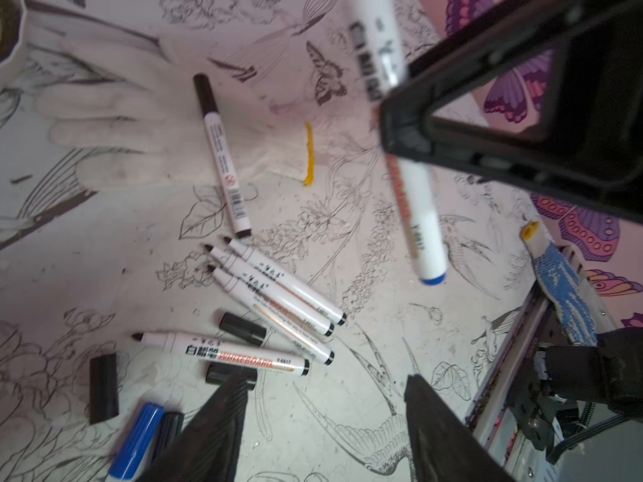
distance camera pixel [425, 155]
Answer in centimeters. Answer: Roughly 8.6 centimeters.
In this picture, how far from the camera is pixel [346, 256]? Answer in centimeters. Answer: Roughly 28.5 centimeters.
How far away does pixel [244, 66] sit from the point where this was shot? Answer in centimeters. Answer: Roughly 28.6 centimeters.
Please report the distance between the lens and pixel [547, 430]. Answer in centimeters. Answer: Roughly 34.6 centimeters.
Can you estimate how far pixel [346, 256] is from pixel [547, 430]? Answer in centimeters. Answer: Roughly 34.8 centimeters.
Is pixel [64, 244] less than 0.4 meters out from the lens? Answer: Yep.
